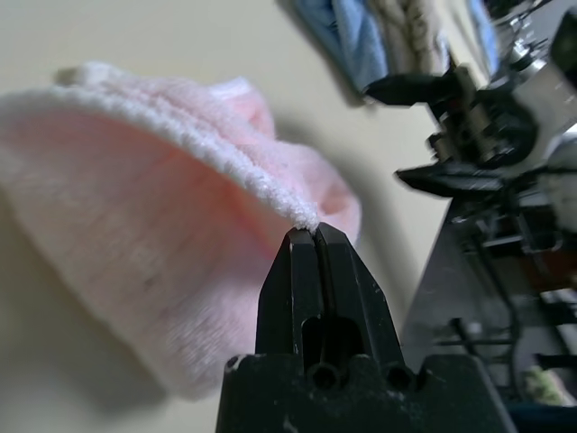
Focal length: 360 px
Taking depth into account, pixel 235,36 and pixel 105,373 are 25.3 centimeters apart.
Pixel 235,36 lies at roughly 28.4 centimeters from the camera.
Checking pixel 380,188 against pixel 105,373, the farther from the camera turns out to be pixel 380,188.
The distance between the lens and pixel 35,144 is 12.3 centimeters.
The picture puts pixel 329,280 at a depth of 9.0 centimeters.
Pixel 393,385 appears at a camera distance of 6.7 centimeters.
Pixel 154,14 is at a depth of 23.1 centimeters.
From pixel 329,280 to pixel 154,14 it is 22.6 centimeters.
